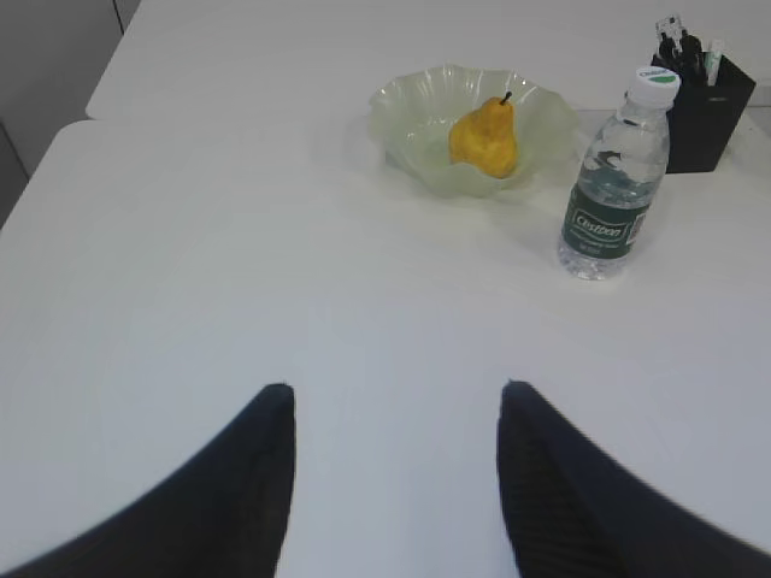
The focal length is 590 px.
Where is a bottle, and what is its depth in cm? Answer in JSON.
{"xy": [628, 155], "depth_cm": 43.9}
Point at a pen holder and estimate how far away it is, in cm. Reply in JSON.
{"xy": [705, 113], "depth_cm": 58.8}
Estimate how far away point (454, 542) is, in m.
0.354
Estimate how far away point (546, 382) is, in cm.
43.7
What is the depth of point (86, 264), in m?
0.514
